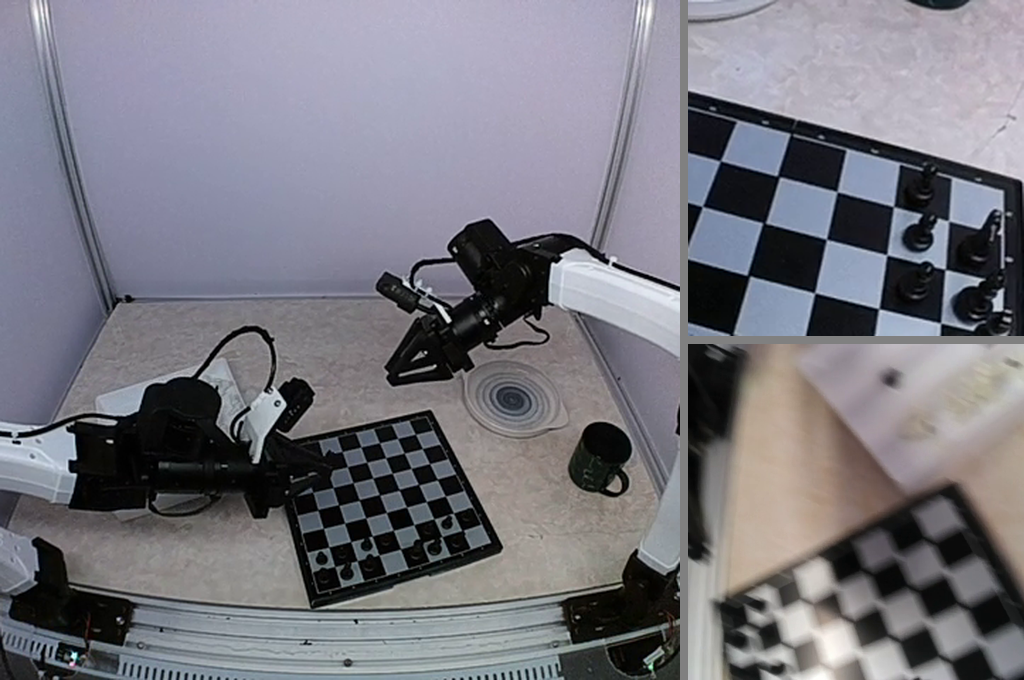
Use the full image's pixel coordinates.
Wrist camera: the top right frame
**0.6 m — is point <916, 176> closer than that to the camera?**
yes

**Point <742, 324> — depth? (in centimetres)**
Close to 26.4 cm.

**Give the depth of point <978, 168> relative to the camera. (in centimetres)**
38.5 cm.

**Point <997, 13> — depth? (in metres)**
Point <997, 13> sits about 0.511 m away.

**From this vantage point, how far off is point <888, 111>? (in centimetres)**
It's roughly 40.0 cm from the lens.

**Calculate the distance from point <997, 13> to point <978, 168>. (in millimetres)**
About 190 mm apart.

